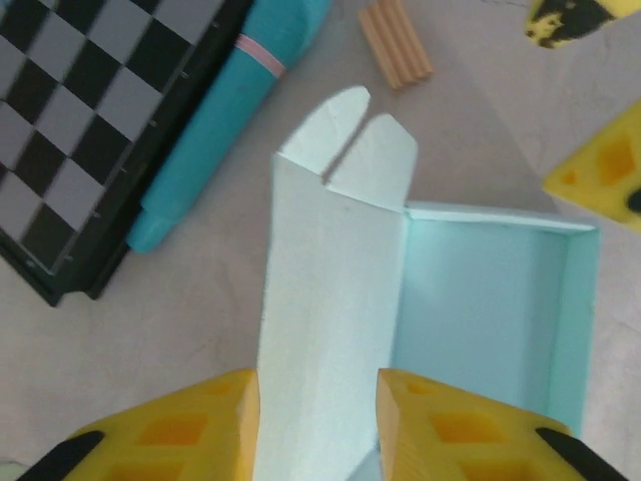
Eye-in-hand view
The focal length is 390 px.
Is the gripper to the left or right of the paper box near (471, 298) in the image?
Answer:
left
Which way should the gripper move sideways to get away from the small wooden block near (393, 39), left or right?
Answer:
left
in the picture, is the small wooden block near (393, 39) down or up relative to the paper box near (471, 298)?
Answer:
up
